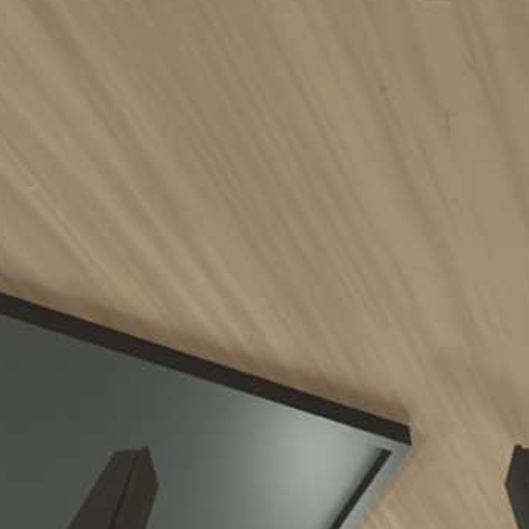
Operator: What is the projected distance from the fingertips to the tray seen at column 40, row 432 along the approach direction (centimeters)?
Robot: around 8.3 cm
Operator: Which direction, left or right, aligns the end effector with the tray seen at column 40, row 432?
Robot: left
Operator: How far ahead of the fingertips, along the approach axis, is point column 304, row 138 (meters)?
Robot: around 0.090 m
